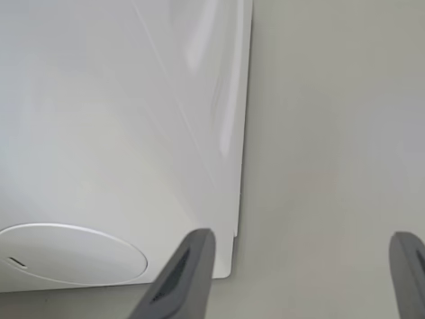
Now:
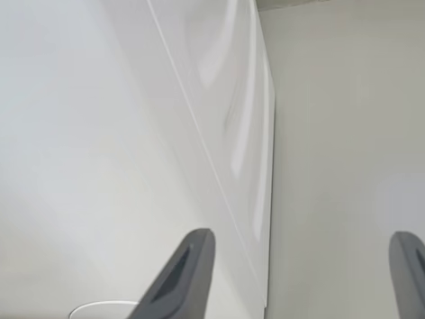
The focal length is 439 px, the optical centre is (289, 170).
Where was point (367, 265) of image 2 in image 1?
[354, 190]
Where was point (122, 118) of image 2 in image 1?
out of view
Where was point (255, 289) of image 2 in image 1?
[221, 215]
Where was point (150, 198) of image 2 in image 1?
[59, 80]
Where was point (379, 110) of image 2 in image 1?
[372, 19]
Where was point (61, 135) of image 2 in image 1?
out of view
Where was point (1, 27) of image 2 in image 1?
out of view
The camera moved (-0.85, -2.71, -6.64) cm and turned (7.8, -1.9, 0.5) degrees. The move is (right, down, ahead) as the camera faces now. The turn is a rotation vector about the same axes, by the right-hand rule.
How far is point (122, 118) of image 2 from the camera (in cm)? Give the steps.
Match in image 1: out of view, so can't triangulate
Estimated depth ≈ 20.5 cm
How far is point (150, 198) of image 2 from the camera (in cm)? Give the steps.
Match in image 1: (59, 80)
Lens distortion: small
Without the rotation = (59, 80) rotated by (-7.8, 1.9, -0.5) degrees = (81, 144)
Shift in x = 81 - 150 = -69 px
Pixels from centre = 81 - 289 = -208 px
Depth = (focal length × move right - pixels from centre × move ahead) / shift = (439 × (-0.85) - (-208) × (-6.64)) / (-69) = (-373.15 - 1381.12) / (-69) = -1754.27 / (-69) = 25.4 cm
